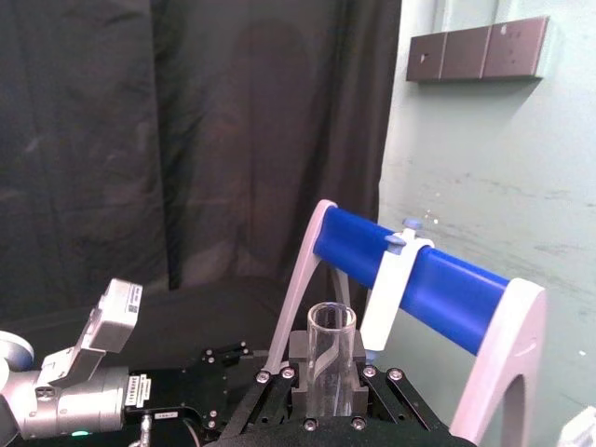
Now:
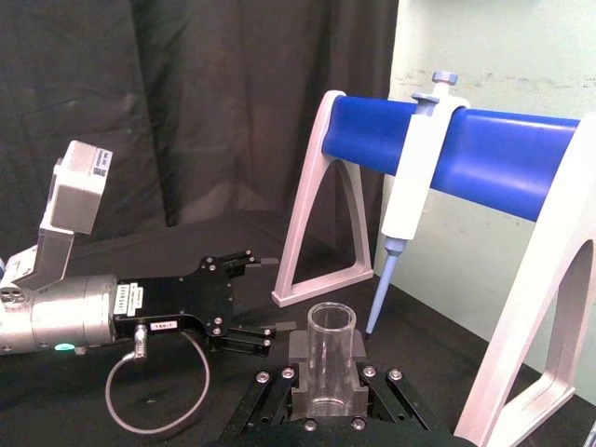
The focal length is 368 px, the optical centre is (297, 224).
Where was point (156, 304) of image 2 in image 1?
[161, 395]
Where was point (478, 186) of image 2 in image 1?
[435, 316]
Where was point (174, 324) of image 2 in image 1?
[175, 414]
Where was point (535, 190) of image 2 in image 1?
[476, 330]
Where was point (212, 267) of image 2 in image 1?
[211, 360]
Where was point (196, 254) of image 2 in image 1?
[194, 322]
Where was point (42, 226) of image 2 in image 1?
[82, 347]
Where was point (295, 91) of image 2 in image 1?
[296, 173]
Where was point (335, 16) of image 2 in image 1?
[335, 112]
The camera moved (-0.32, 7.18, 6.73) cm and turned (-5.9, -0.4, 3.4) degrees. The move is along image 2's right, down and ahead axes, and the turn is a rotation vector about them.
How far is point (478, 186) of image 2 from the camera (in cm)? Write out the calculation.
In image 1: (435, 316)
Lens distortion: small
Without the rotation = (435, 316) rotated by (5.9, 0.4, -3.4) degrees = (439, 269)
Parallax in y = 269 − 186 = 83 px
Pixels from centre = 269 − 224 = 45 px
Depth = (focal length × move down − pixels from centre × move ahead) / parallax = (368 × 7.18 − 45 × 6.73) / 83 = (2642.24 − 302.85) / 83 = 2339.39 / 83 = 28.2 cm
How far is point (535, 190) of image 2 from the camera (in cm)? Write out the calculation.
In image 1: (476, 330)
Lens distortion: small
Without the rotation = (476, 330) rotated by (5.9, 0.4, -3.4) degrees = (480, 280)
Parallax in y = 280 − 190 = 90 px
Pixels from centre = 280 − 224 = 56 px
Depth = (focal length × move down − pixels from centre × move ahead) / parallax = (368 × 7.18 − 56 × 6.73) / 90 = (2642.24 − 376.88) / 90 = 2265.36 / 90 = 25.2 cm
